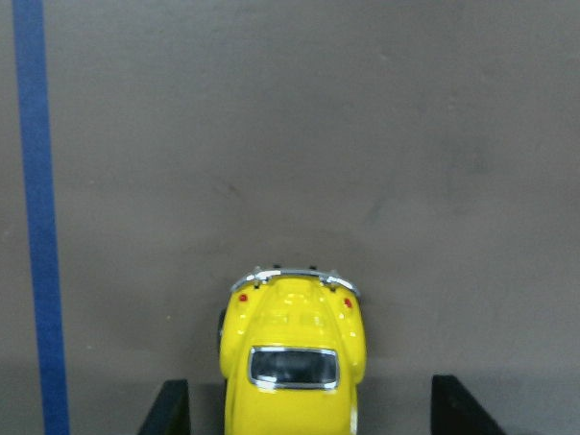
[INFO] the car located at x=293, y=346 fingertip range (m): 0.043
